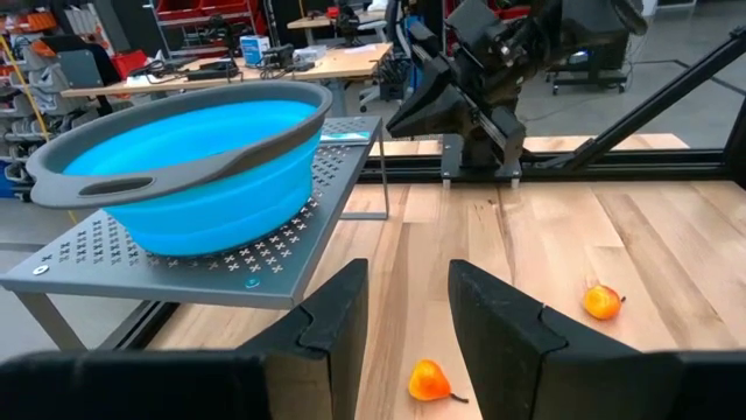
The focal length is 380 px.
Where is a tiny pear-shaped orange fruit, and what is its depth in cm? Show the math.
Location: (428, 384)
Edge pixels: (409, 380), (448, 380)
Apparent size = 448 - 409 = 39 px
Physical size ≈ 3.2 cm
Depth = focal length * physical size / apparent size = 380 * 3.2 / 39 = 31.2 cm
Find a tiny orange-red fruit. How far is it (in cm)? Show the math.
Location: (602, 302)
Edge pixels: (597, 317), (607, 287)
Apparent size = sqrt((607 - 597)^2 + (317 - 287)^2) = 32 px
Physical size ≈ 3.1 cm
Depth = focal length * physical size / apparent size = 380 * 3.1 / 32 = 36.8 cm
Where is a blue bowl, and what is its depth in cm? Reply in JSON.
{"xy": [190, 139], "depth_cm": 34.7}
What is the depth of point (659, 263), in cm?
42.6
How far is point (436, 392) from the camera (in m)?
0.311
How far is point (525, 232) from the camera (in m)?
0.500
